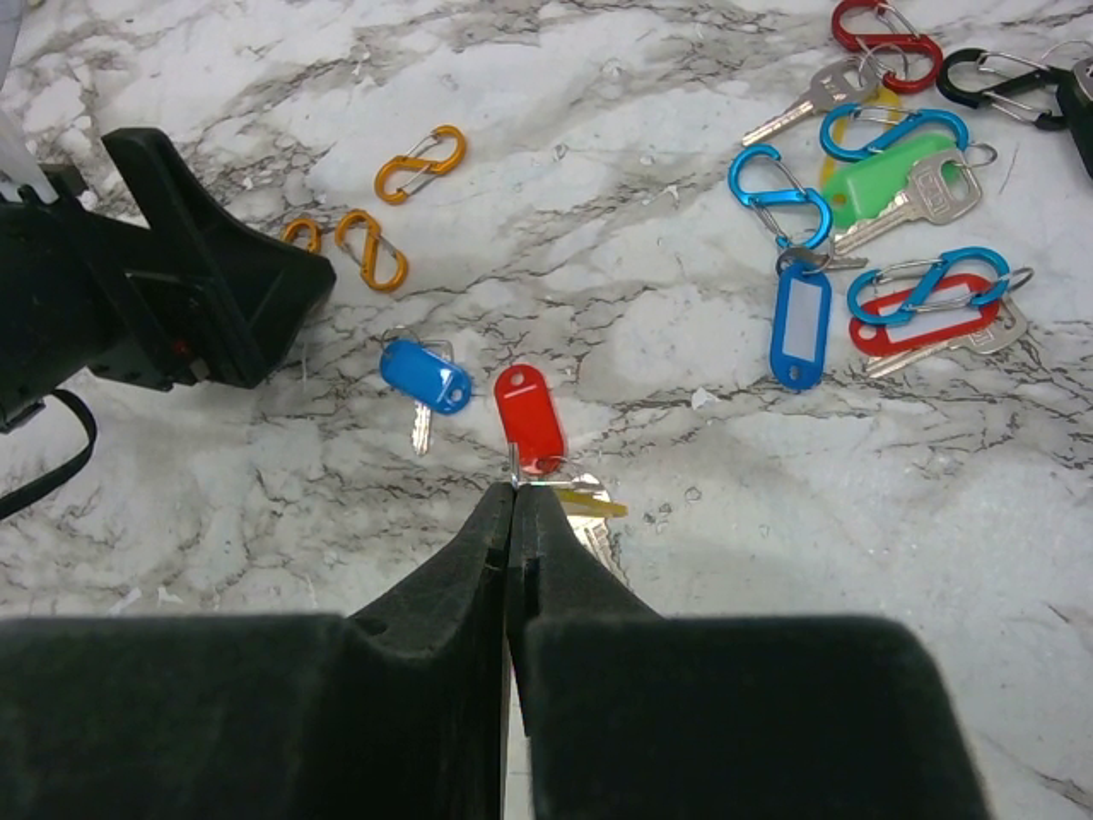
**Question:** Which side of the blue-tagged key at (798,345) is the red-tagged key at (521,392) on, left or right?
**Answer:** left

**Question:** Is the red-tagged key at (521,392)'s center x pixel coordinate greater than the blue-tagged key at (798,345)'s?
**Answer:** no

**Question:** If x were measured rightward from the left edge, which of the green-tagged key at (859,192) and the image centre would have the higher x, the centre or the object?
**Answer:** the object

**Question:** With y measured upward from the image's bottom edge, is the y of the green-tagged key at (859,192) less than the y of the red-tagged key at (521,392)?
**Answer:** no

